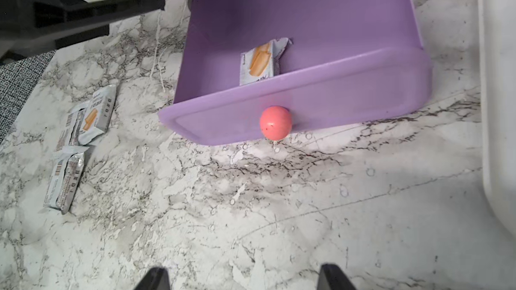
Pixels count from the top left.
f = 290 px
Prompt: Give me the side offset to the pink round knob @ (277, 120), measured from the fingertips. Report lengths in centimetres.
Response: 2.3 cm right

Prompt: What is the forward (approach-axis) distance from the jaw tips to the pink round knob @ (277, 120)? Report lengths in centimetres.
Response: 12.0 cm

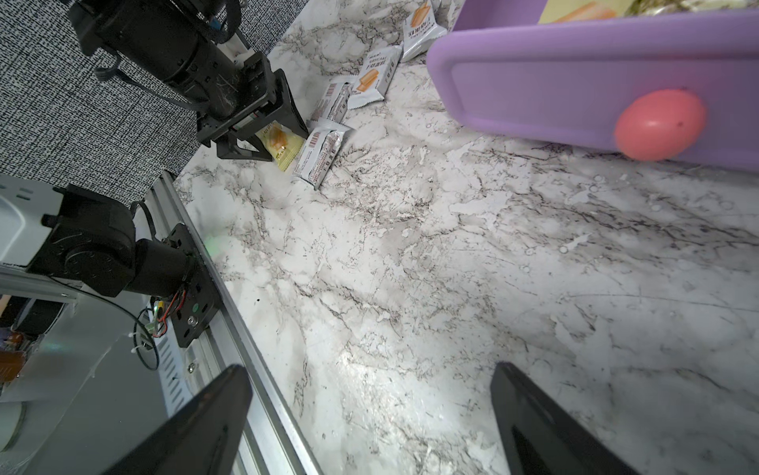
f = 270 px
Prompt: Give me the side offset to the yellow packet @ (283, 142), measured from the fingertips. Report lengths in centimetres.
Response: 12.2 cm left

Prompt: What is the forward (approach-axis) distance from the jaw tips to the purple drawer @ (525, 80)? Report lengths in centimetres.
Response: 7.6 cm

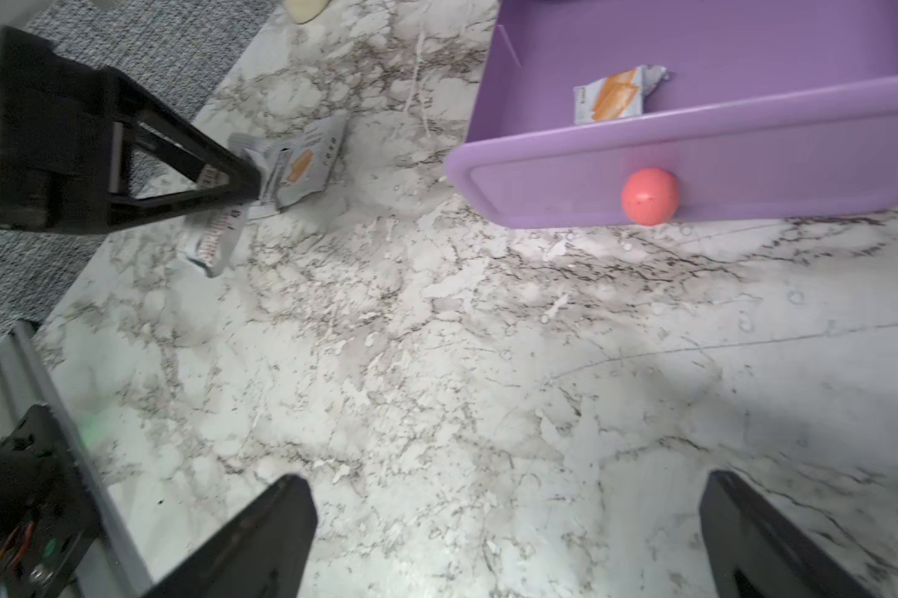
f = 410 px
Prompt: Give me the side offset to the purple drawer @ (814, 110), measured from the fingertips. Report lengths in centimetres.
Response: 10.0 cm right

Prompt: What is the forward (approach-axis) distance from the jaw tips to the pink round knob? Report lengths in centimetres.
Response: 10.8 cm

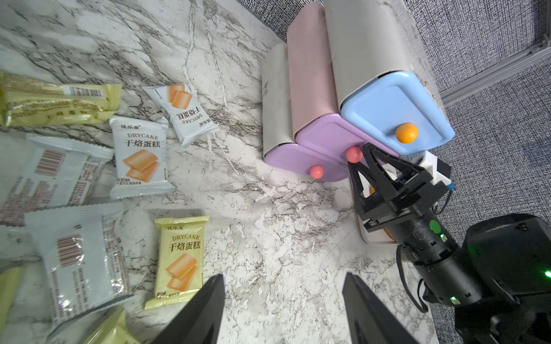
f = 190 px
Prompt: Give me the side offset to the yellow-green packet @ (178, 280), measured from the fingertips. Report lengths in centimetres.
Response: 10.1 cm left

Prompt: What is the forward (approach-axis) distance from the jaw tips to the marble? Report lengths in centimetres.
Response: 15.9 cm

